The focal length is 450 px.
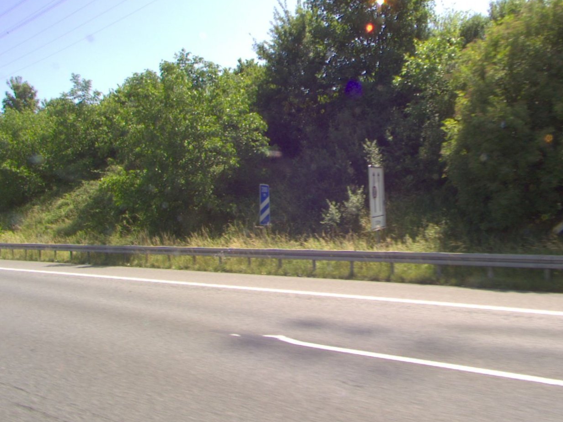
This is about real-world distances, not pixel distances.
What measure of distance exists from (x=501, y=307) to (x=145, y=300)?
7149 millimetres

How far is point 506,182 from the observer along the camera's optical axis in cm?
1505

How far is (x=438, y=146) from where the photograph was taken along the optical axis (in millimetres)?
18465

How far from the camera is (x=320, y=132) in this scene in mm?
25439

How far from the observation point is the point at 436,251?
1310cm

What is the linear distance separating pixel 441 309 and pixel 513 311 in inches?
49.5

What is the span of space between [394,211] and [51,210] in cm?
2388

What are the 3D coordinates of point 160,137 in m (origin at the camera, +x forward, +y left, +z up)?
(21.61, 5.62, 3.30)

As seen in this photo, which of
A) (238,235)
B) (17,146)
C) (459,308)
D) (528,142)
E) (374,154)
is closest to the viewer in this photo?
(459,308)

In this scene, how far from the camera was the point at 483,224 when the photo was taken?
592 inches

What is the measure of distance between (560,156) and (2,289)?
15589mm

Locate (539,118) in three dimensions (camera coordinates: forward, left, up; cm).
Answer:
(1356, -805, 280)

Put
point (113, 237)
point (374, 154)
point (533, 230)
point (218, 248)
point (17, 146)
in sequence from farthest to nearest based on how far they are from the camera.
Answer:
point (17, 146)
point (113, 237)
point (374, 154)
point (218, 248)
point (533, 230)

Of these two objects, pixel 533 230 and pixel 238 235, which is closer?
pixel 533 230

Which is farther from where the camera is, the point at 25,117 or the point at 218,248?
the point at 25,117

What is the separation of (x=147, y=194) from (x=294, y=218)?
7802 mm

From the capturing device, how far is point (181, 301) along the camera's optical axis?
9.36 meters

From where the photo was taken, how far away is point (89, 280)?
1336 cm

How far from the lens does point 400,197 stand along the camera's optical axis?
61.9 feet

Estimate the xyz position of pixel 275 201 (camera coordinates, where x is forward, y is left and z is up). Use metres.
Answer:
(21.73, 0.24, 0.43)

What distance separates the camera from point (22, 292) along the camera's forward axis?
10963mm

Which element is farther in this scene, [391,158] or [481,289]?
[391,158]

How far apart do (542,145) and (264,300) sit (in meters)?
8.91
